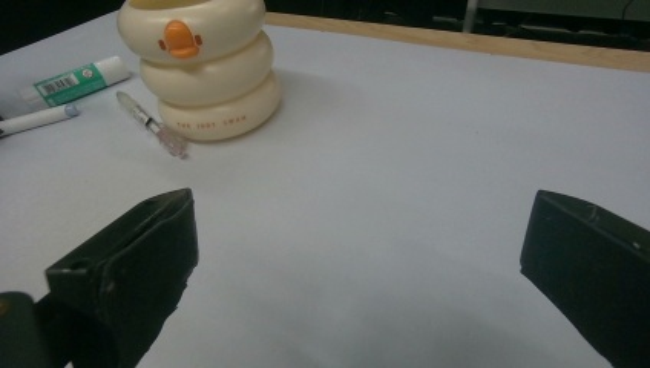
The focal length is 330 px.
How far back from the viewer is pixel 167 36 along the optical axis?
0.667 feet

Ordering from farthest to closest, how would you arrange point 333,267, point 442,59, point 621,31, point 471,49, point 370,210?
point 621,31, point 471,49, point 442,59, point 370,210, point 333,267

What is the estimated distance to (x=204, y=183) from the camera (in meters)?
0.240

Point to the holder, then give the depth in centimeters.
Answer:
(200,65), 22.5 centimeters

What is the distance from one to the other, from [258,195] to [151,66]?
0.119 meters

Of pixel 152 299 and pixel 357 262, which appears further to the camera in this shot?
pixel 357 262

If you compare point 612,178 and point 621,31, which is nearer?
point 612,178

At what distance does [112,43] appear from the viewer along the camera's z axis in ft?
1.486

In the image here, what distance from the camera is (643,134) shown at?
0.234 meters

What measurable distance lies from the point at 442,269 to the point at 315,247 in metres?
0.071

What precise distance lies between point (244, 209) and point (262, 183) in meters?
0.025

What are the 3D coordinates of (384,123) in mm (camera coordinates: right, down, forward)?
(49, -50, 271)

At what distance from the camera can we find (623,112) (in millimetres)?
253

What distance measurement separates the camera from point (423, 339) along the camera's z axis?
15.3 centimetres

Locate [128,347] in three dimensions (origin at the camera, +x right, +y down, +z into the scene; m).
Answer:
(-0.036, 0.030, 0.060)

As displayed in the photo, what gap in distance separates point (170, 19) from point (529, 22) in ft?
6.543

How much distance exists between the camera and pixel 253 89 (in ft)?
0.837

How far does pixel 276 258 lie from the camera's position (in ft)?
0.626
